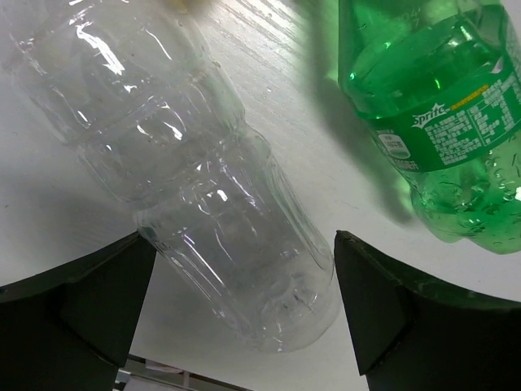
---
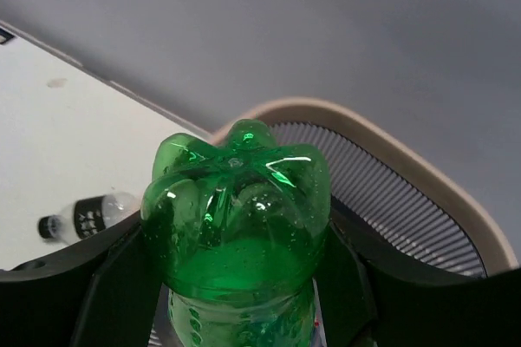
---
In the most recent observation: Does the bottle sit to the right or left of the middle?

Left

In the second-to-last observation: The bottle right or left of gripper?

Left

